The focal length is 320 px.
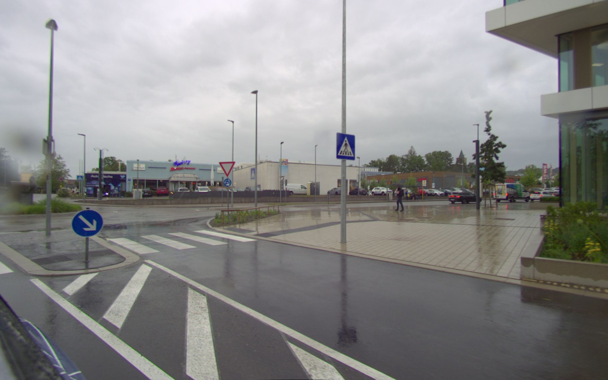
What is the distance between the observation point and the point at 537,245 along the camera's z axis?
748 centimetres

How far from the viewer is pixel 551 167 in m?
73.7

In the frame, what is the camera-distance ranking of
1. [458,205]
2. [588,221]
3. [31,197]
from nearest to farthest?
[588,221], [31,197], [458,205]

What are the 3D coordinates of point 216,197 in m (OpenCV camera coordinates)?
(-10.84, 1.05, 41.40)

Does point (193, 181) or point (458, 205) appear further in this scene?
point (193, 181)

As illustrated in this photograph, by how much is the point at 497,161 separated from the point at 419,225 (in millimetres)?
17315

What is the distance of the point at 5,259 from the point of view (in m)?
7.17

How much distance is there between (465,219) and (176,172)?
54.0 metres

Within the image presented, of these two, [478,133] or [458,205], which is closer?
[478,133]

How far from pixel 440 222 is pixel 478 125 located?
25264mm

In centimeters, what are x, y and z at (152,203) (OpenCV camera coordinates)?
(-1772, 165, 3806)

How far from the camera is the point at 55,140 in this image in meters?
11.7

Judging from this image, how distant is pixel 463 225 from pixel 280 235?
6.35m

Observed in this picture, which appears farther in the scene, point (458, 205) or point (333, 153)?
point (458, 205)

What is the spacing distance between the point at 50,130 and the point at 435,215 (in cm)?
1653

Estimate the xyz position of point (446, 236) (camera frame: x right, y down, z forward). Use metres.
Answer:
(4.34, 1.35, 9.30)

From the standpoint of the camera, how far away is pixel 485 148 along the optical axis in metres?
25.8

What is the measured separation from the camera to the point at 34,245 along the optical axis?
890 cm

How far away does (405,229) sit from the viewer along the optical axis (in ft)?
35.8

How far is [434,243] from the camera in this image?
8.23 meters

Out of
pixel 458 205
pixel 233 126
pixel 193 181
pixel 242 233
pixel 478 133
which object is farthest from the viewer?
pixel 193 181

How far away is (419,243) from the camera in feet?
27.6

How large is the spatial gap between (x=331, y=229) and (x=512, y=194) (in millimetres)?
42122
